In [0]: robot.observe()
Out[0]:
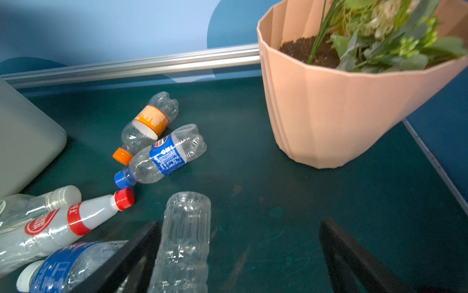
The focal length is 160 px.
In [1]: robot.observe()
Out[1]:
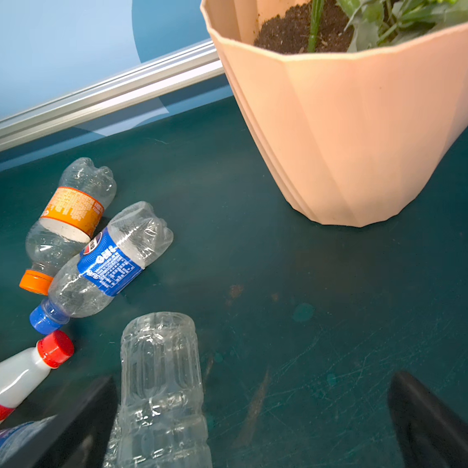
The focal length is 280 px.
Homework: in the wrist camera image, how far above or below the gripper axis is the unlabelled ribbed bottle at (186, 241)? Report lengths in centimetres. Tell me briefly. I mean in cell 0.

The unlabelled ribbed bottle at (186, 241) is 9.9 cm down.

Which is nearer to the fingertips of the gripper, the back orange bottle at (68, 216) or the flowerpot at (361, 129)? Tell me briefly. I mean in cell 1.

The answer is the flowerpot.

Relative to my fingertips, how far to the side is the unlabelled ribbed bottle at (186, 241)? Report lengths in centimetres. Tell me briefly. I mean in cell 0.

5.4 cm left to line up with the unlabelled ribbed bottle at (186, 241).

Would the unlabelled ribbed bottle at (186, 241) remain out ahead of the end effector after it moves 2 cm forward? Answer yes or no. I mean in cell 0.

Yes

